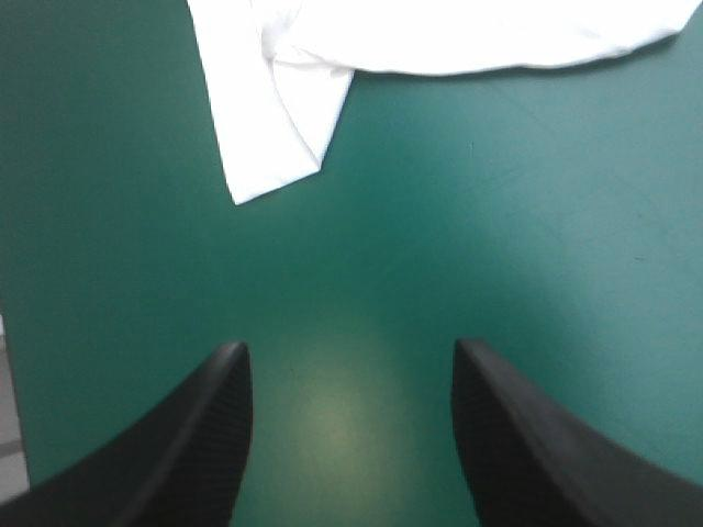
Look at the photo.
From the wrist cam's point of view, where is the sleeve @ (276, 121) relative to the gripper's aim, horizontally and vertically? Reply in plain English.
The alignment correction needed for the sleeve @ (276, 121) in the gripper's frame is 4.7cm left and 1.4cm up.
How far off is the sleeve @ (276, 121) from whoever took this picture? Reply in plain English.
The distance between the lens and the sleeve @ (276, 121) is 37.1cm.
